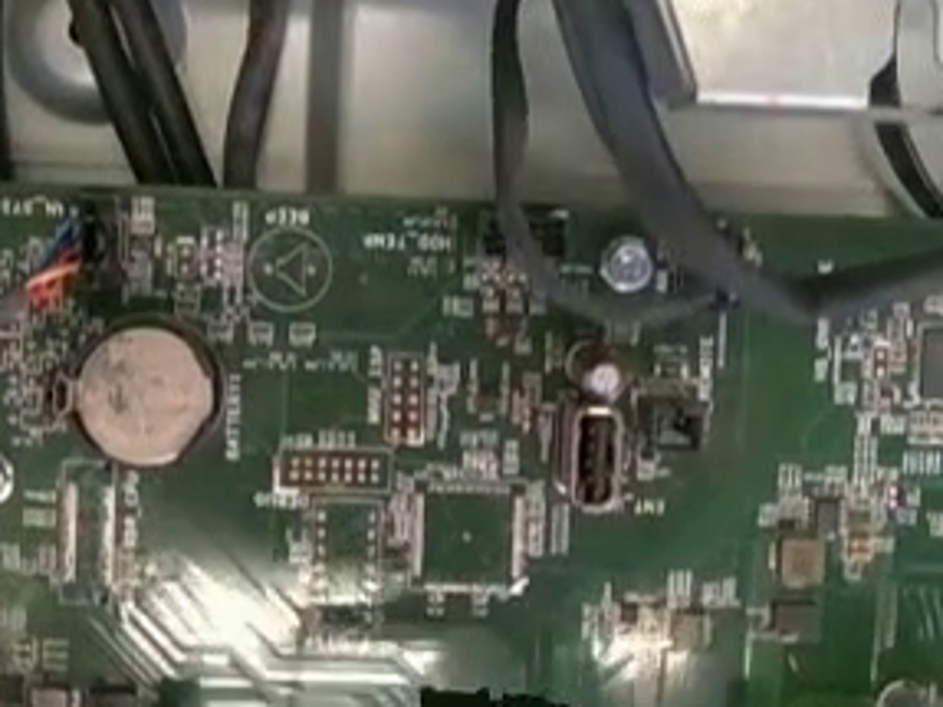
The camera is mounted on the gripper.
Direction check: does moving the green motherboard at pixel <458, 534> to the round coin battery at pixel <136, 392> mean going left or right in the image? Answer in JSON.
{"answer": "left"}
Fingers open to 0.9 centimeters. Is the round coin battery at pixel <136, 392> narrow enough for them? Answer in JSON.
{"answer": false}
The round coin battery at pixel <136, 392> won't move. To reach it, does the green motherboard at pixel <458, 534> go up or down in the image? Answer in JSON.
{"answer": "up"}
